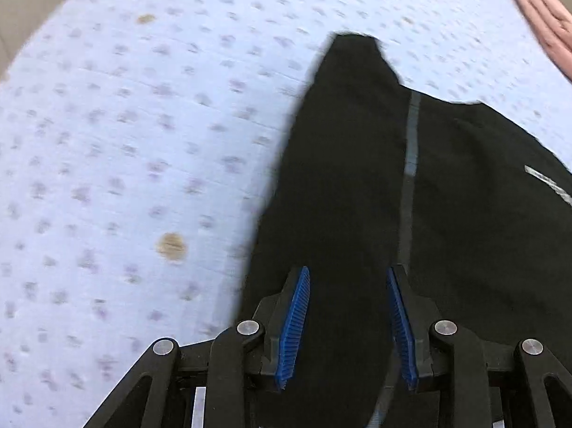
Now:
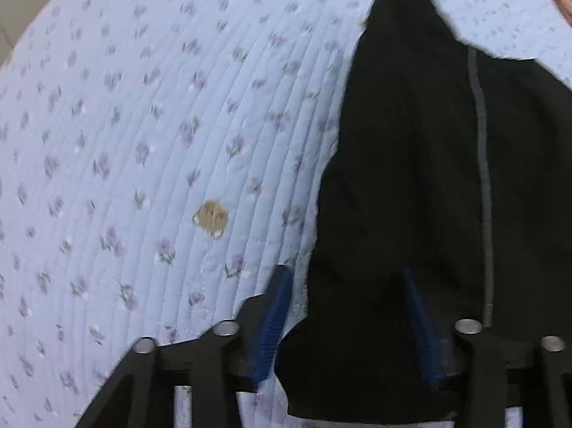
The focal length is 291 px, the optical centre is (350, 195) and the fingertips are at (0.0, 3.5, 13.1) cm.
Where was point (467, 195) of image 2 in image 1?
[387, 241]
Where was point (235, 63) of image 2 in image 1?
[200, 107]
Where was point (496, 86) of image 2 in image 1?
[434, 131]
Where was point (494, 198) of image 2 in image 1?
[414, 244]
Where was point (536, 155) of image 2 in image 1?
[466, 202]
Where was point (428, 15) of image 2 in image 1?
[372, 63]
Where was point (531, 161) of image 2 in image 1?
[460, 208]
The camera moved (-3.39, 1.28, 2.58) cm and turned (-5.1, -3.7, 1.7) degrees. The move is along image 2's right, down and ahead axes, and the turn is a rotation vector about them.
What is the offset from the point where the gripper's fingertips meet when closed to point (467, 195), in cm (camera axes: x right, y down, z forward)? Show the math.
In image 1: (387, 241)
Lens distortion: too large to triangulate
Estimated depth ≈ 15.9 cm
Right of the camera ≈ 6.8 cm
Down from the camera ≈ 0.0 cm
Offset = (right, down, depth) - fingertips = (6.8, 0.0, 15.9) - (0.0, 3.5, 13.1) = (6.8, -3.5, 2.8) cm
Would closing now pinch that exact spot? no
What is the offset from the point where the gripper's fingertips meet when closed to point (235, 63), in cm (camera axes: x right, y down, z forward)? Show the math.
In image 1: (200, 107)
Lens distortion: too large to triangulate
Estimated depth ≈ 22.2 cm
Right of the camera ≈ -10.2 cm
Down from the camera ≈ -11.6 cm
Offset = (right, down, depth) - fingertips = (-10.2, -11.6, 22.2) - (0.0, 3.5, 13.1) = (-10.2, -15.1, 9.1) cm
Would closing now pinch that exact spot? no
